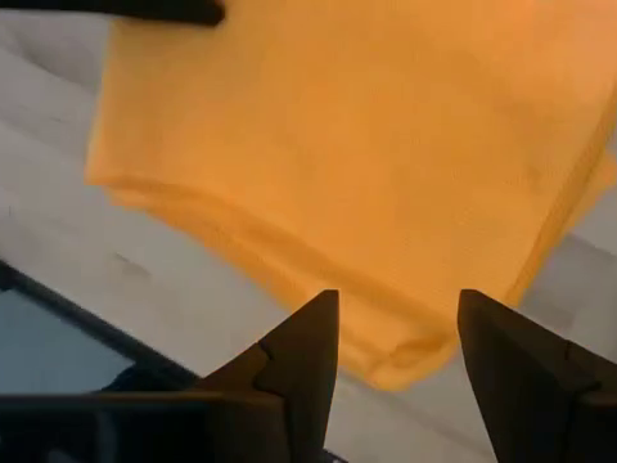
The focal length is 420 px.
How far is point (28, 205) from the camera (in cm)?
27.8
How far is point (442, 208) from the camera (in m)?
0.19
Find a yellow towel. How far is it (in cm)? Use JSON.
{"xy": [361, 136], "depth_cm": 18.7}
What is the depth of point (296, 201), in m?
0.20
